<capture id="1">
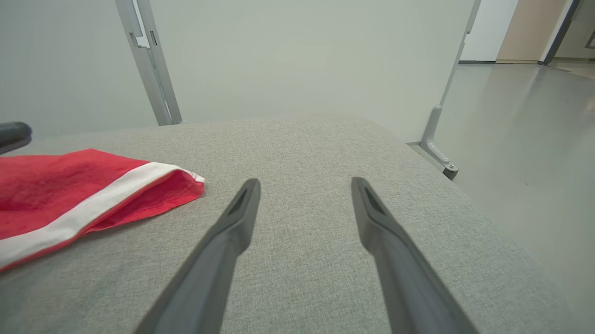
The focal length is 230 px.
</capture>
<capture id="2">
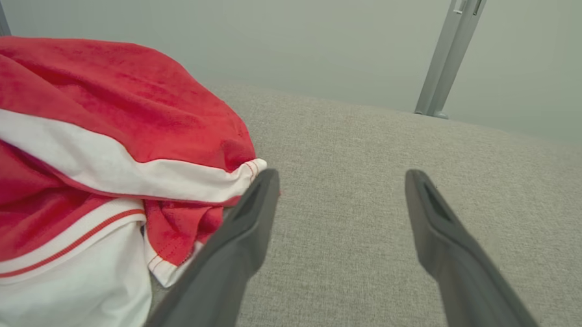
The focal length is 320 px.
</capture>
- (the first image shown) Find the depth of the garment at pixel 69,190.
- 21.6 centimetres
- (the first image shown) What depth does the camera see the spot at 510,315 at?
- 17.6 centimetres
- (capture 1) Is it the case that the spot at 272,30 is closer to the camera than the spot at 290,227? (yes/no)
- no
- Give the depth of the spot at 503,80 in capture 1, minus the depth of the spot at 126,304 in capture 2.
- 224.4 centimetres
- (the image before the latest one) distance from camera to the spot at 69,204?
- 21.2 centimetres
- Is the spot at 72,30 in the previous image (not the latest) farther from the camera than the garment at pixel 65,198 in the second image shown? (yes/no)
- yes
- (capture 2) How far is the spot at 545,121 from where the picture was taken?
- 69.8 centimetres
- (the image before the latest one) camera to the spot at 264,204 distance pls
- 25.5 centimetres
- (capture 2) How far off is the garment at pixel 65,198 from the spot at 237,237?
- 17.2 centimetres
